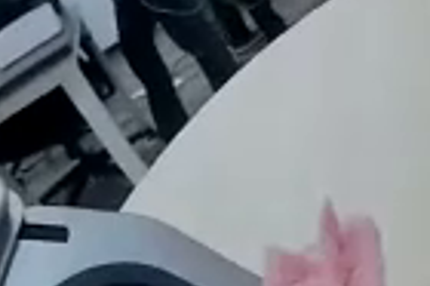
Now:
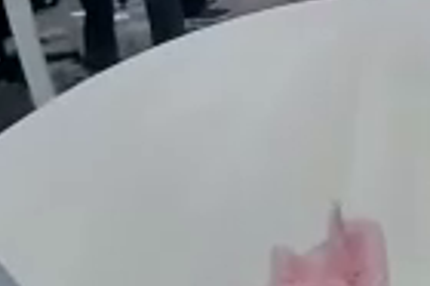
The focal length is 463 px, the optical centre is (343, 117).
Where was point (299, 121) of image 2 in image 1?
[419, 69]
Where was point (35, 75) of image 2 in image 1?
[123, 155]
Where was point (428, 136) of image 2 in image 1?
out of view
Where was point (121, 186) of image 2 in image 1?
[278, 183]
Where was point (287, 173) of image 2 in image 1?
out of view
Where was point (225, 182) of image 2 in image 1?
[380, 142]
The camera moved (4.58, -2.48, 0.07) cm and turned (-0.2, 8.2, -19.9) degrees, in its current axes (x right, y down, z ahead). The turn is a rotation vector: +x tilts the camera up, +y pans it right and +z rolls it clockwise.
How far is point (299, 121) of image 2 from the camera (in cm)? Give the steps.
Match in image 1: (419, 69)
Lens distortion: small
Corrected for the turn = (419, 69) rotated by (0.2, -8.2, 19.9) degrees = (365, 85)
Parallax in x = 365 − 299 = 66 px
Pixels from centre = 365 − 343 = 22 px
Depth = (focal length × move right − pixels from centre × move ahead) ÷ parallax = (463 × 4.58 − 22 × 0.07) ÷ 66 = (2120.54 − 1.54) ÷ 66 = 2119 ÷ 66 = 32.1 cm
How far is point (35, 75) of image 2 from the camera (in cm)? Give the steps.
Match in image 1: (123, 155)
Lens distortion: too large to triangulate
Depth by eye ≈ 106.2 cm
